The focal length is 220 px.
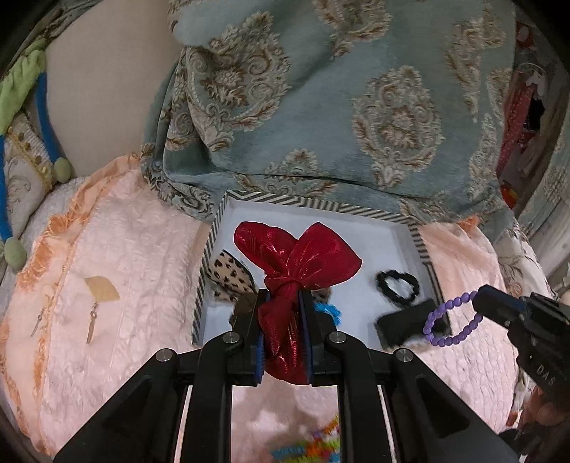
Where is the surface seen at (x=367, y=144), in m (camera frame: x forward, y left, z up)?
(0.336, -0.143, 0.164)

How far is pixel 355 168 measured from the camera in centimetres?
35.4

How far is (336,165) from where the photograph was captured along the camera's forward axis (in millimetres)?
352

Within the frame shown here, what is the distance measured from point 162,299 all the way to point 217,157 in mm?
235

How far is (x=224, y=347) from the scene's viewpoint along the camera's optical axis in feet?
0.235

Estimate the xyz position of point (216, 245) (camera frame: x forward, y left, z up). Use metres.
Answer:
(0.271, 0.088, -0.009)

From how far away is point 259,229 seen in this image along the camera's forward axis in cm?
13.6

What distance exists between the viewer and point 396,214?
0.348 meters

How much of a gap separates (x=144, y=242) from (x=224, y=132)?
0.205 m

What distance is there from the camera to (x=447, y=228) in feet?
1.199

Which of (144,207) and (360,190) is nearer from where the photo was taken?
(144,207)

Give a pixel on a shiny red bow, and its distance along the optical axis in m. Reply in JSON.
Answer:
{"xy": [298, 256], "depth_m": 0.130}

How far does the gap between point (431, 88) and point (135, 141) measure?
2.097 feet

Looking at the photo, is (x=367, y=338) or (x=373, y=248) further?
(x=373, y=248)

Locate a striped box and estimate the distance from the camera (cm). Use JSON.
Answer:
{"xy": [210, 246], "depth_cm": 25.7}

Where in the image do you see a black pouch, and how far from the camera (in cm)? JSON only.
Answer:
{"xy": [403, 322], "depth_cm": 22.7}

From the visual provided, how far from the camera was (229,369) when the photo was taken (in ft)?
0.211

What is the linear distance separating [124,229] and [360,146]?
0.413 meters

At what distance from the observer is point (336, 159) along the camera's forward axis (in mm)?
347

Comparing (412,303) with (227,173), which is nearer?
(412,303)
